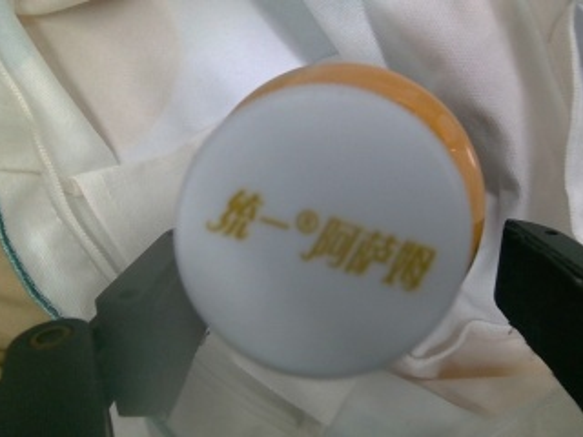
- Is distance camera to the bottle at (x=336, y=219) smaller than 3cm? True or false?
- False
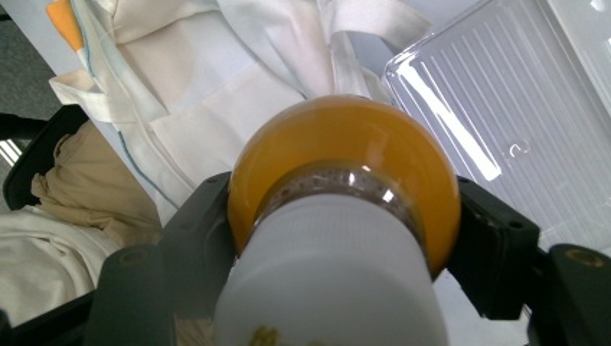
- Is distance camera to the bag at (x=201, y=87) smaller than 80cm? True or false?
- True
